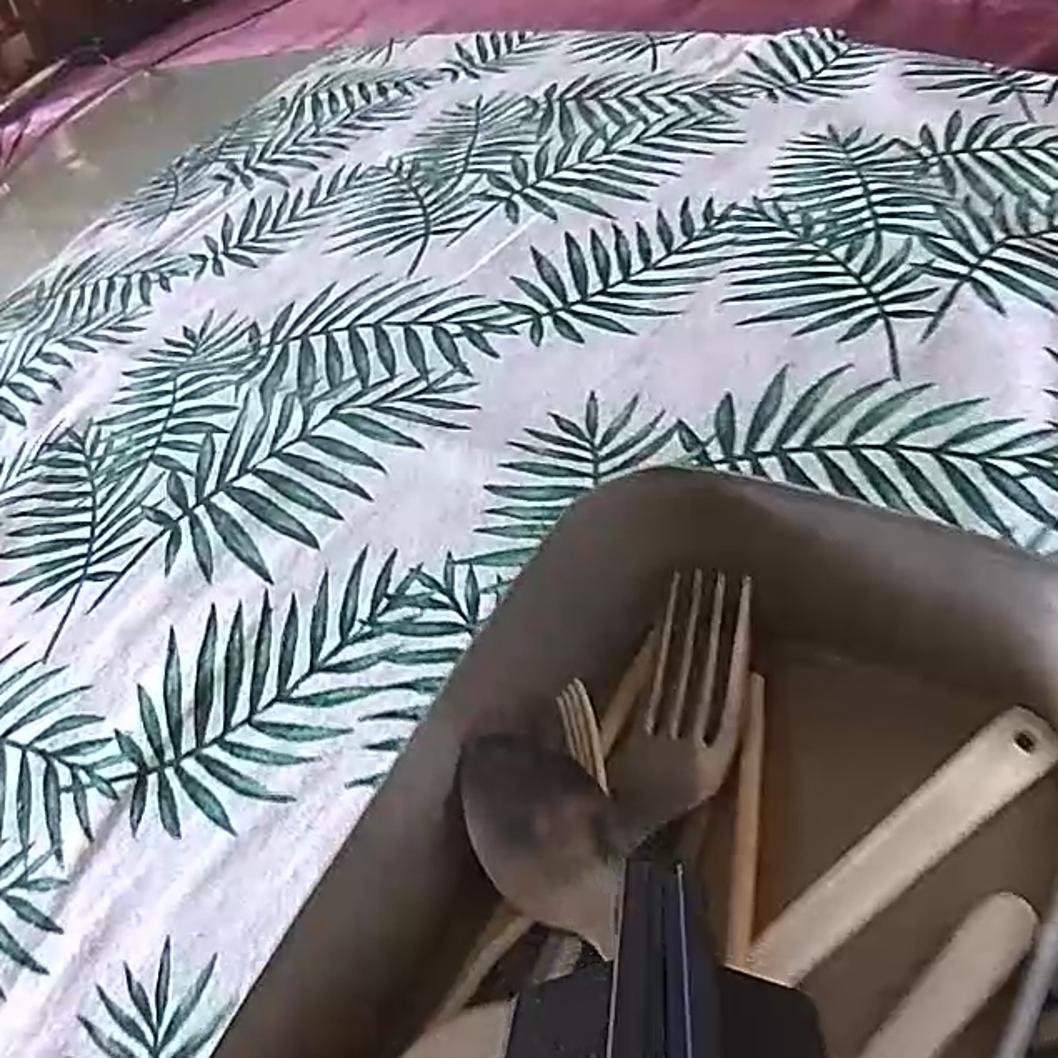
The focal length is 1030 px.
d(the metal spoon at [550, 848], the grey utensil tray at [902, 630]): 90 mm
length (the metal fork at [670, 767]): 62 mm
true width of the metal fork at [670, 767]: 25 mm
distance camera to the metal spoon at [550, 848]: 202 mm
